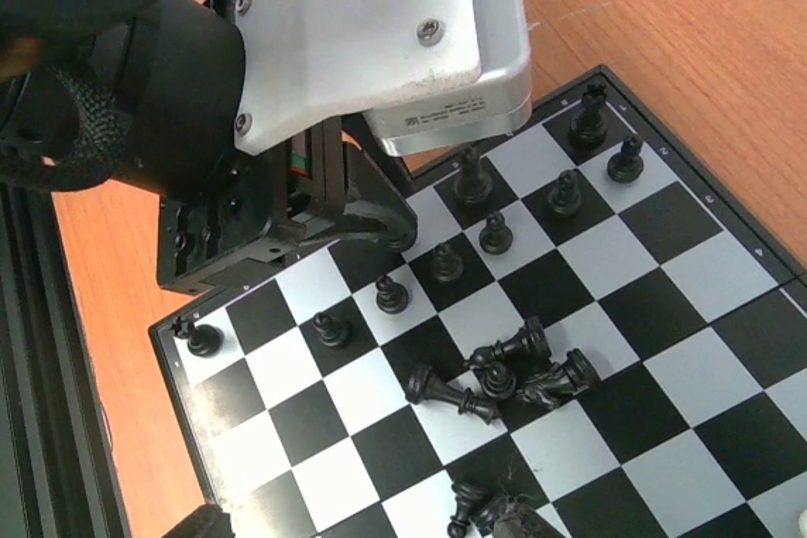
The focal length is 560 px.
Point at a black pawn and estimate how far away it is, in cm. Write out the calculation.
Position in the image: (627, 165)
Edge pixels: (615, 179), (642, 144)
Apparent span = √((642 − 615)² + (179 − 144)²) = 44 px
Real span ≈ 2.0 cm
Distance from the camera = focal length × real span ÷ apparent span = 560 × 2.0 ÷ 44 = 25.5 cm
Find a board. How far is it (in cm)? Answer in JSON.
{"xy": [670, 466], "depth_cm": 21.7}
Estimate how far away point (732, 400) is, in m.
0.218
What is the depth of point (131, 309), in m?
0.332
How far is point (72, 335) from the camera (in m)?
0.344
